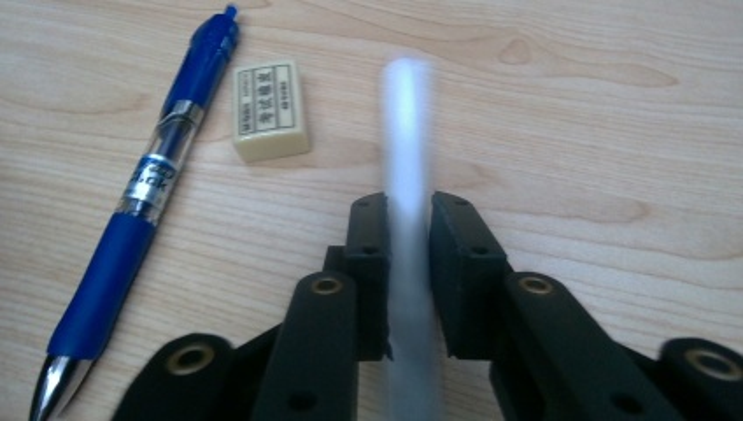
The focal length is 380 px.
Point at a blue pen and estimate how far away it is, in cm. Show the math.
Location: (146, 197)
Edge pixels: (118, 207), (157, 225)
Size in pixels = √((157 − 118)² + (225 − 207)²) = 43 px
True size ≈ 1.2 cm
Distance from the camera = focal length × true size / size in pixels = 380 × 1.2 / 43 = 10.6 cm
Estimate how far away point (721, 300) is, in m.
0.105
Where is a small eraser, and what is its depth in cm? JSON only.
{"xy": [272, 109], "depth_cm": 12.2}
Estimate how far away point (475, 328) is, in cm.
7.6
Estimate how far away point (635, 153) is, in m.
0.127
